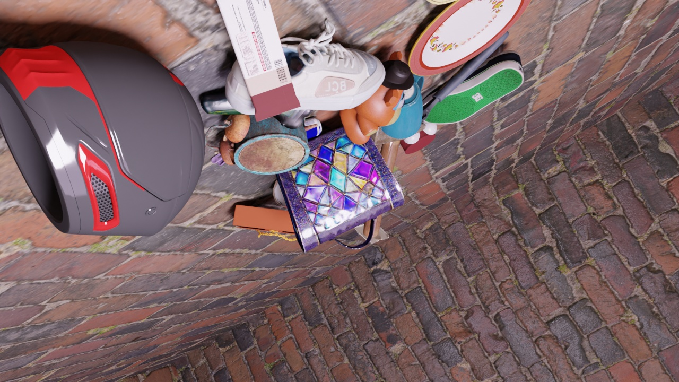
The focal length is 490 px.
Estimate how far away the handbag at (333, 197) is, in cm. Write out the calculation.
Opposite edges: (286, 207), (383, 158)
Actual span ≈ 20.3 cm
Apparent span = sqrt((383 - 286)^2 + (207 - 158)^2) = 109 px
Distance = focal length * actual span / apparent span = 490 * 20.3 / 109 = 91.3 cm
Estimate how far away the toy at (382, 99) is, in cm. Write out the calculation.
Opposite edges: (409, 67), (347, 136)
Actual span ≈ 14.9 cm
Apparent span = sqrt((409 - 347)^2 + (136 - 67)^2) = 93 px
Distance = focal length * actual span / apparent span = 490 * 14.9 / 93 = 78.5 cm
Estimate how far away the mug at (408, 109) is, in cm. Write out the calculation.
Opposite edges: (424, 78), (388, 135)
Actual span ≈ 12.6 cm
Apparent span = sqrt((424 - 388)^2 + (135 - 78)^2) = 67 px
Distance = focal length * actual span / apparent span = 490 * 12.6 / 67 = 92.1 cm
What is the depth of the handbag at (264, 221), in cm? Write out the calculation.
Opposite edges: (233, 218), (293, 227)
Actual span ≈ 13.6 cm
Apparent span = sqrt((293 - 233)^2 + (227 - 218)^2) = 61 px
Distance = focal length * actual span / apparent span = 490 * 13.6 / 61 = 109.2 cm
